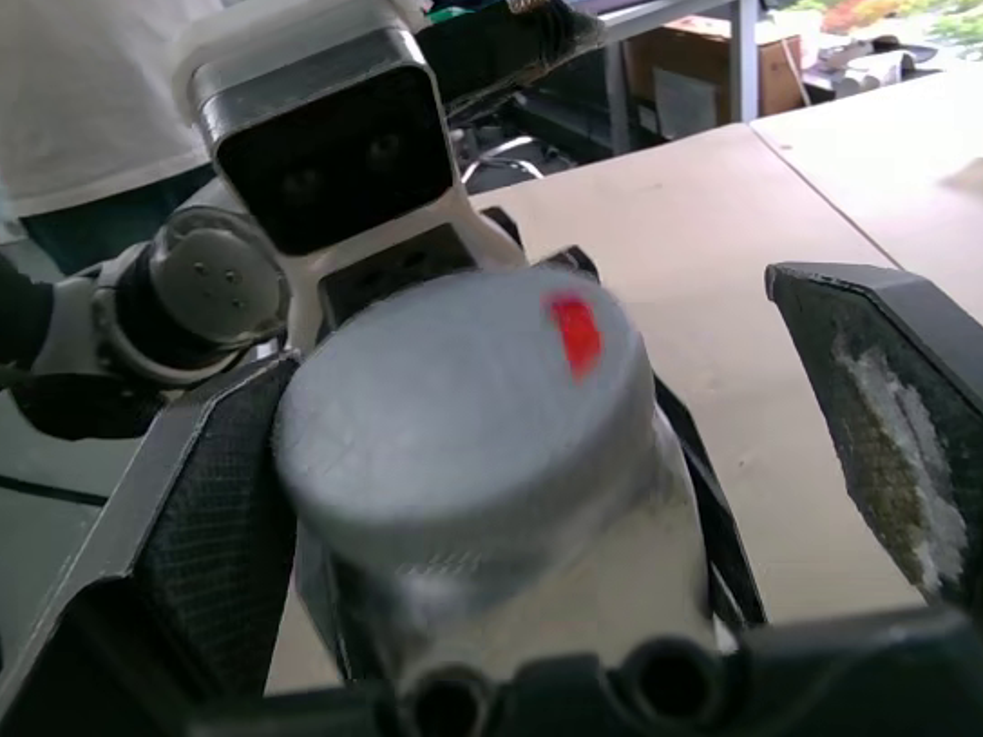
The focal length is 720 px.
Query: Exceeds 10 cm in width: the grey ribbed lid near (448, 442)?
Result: No
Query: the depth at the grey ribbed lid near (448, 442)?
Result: That's 8.2 cm.
